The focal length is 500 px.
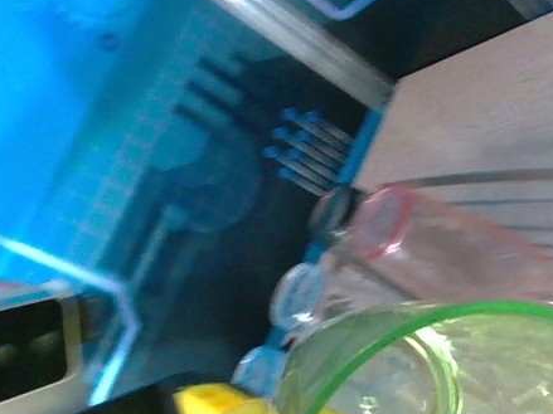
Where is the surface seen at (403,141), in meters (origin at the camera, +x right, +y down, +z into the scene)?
(0.187, -0.095, 0.736)

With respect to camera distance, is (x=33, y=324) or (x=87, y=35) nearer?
(x=33, y=324)

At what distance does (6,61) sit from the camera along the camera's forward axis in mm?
694

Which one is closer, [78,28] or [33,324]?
[33,324]

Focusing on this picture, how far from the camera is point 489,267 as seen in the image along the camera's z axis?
0.39 meters

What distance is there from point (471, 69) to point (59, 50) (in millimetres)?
574

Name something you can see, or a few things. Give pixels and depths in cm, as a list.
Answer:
- pink cup (438, 244): 35.8 cm

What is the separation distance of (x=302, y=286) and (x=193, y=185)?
40.8cm

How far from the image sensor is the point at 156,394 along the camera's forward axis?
24.3 cm

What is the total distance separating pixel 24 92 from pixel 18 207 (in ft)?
0.53

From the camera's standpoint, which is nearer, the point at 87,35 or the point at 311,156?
the point at 87,35

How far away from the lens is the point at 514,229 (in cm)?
46.6

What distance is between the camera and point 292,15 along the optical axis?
823mm

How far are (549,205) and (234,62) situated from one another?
542mm

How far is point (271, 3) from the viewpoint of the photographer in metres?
0.81

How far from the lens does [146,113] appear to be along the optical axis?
0.76 m

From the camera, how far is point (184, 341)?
77.2 centimetres

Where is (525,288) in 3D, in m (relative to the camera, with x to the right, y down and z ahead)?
(0.211, 0.069, 0.411)
